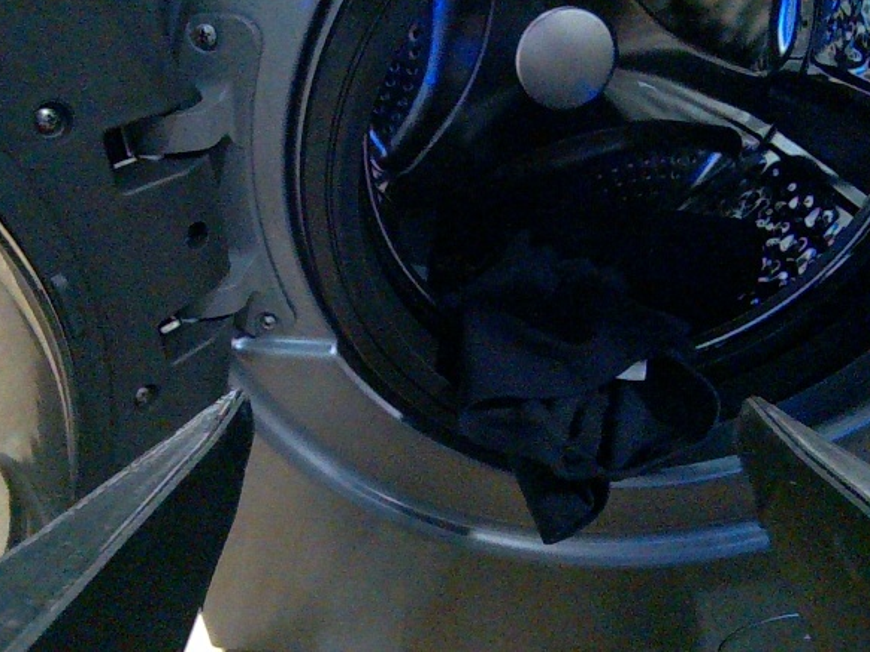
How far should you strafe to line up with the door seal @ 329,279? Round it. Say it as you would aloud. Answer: left by seven centimetres
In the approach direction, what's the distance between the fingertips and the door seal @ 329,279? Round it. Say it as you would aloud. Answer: twenty-one centimetres
